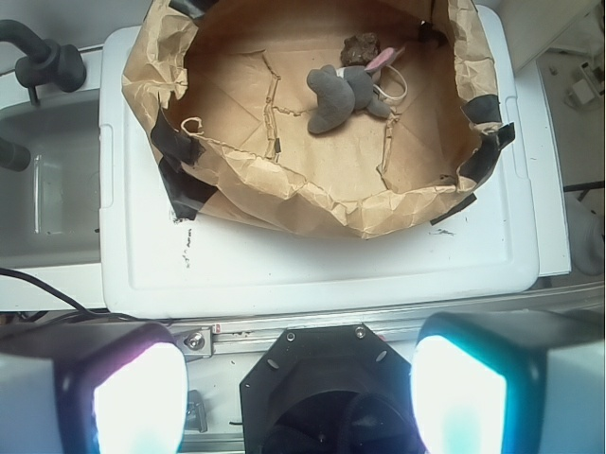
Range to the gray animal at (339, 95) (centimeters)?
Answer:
About 26.0 cm from the camera.
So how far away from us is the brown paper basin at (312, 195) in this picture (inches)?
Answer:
The depth is 7.1 in.
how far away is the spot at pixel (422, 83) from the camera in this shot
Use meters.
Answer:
I'd say 0.292 m.
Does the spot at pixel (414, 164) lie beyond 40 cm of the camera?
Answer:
No
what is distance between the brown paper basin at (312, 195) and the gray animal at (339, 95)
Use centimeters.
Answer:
roughly 12.6 cm
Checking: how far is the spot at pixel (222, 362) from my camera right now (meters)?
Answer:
The depth is 0.284 m.
